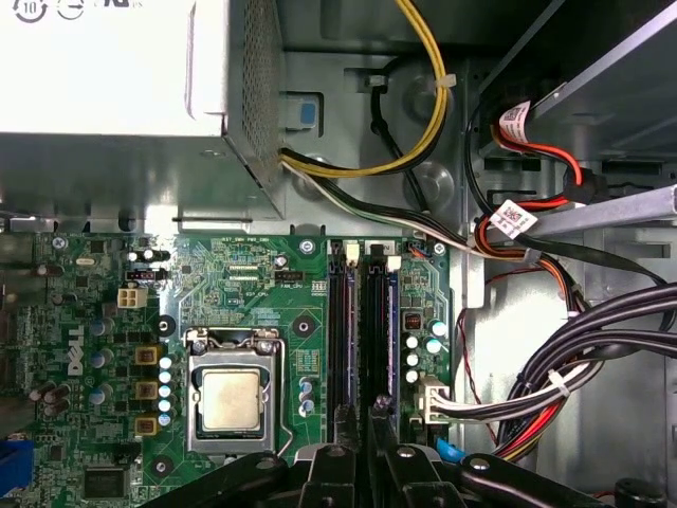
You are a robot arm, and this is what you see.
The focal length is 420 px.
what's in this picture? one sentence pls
The inside of an open desktop PC, with a green Dell motherboard, a metal power supply box, bundled cables and a black gripper at the bottom edge.
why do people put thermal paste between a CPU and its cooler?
It fills tiny air gaps so heat moves into the cooler better.
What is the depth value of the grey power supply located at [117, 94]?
8.7 centimeters.
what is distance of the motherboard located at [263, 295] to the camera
22.9 centimeters.
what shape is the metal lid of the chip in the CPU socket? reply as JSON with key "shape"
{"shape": "square"}
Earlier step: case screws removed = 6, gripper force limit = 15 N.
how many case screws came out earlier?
6 screws
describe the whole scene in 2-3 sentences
An open computer case is seen from above, with a green motherboard at the lower left and a metal power supply box at the upper left. Bundles of black, yellow, red, orange and white cables run across the top and right side of the metal case. Black gripper parts reach in from the bottom edge, near the memory slots.
